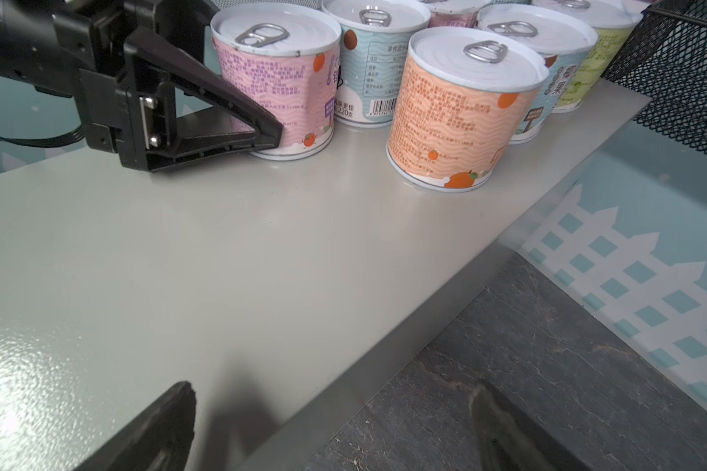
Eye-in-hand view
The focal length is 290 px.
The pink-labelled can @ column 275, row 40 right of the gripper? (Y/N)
N
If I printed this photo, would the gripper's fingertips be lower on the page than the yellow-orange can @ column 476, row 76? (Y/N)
Y.
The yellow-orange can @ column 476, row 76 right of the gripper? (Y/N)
Y
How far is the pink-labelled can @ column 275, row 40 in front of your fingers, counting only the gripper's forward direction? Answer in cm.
Around 12.1 centimetres to go.
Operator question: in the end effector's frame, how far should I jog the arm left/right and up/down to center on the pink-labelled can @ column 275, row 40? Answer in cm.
Move 2.8 centimetres left and 10.7 centimetres up.
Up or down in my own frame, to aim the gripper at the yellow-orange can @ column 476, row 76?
Shift up.
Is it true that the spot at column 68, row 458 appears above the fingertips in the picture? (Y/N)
N.
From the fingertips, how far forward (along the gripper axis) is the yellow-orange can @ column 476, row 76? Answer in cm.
That'd be 10.4 centimetres.
